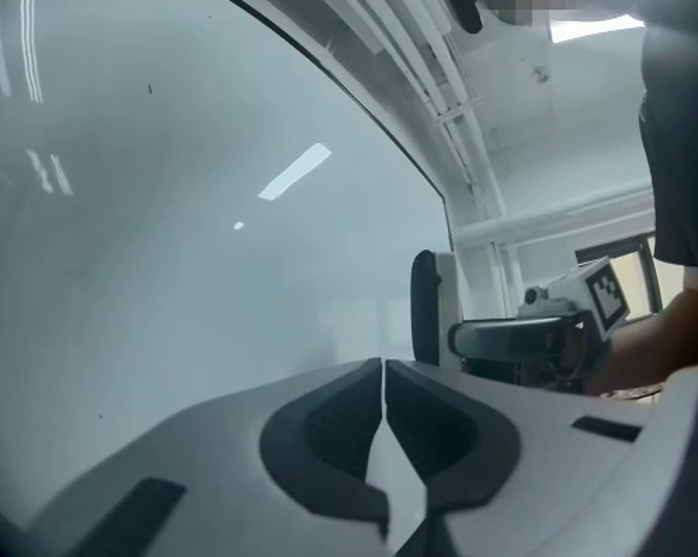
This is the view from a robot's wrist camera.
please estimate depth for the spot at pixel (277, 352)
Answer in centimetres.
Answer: 18.9 centimetres
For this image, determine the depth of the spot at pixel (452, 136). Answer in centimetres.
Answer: 140.0 centimetres
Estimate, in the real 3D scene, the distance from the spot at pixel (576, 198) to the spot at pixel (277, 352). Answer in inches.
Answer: 89.0 inches
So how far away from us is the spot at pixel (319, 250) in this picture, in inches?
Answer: 9.7 inches
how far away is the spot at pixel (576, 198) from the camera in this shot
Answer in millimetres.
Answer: 1086 millimetres
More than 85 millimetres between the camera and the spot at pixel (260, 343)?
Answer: yes
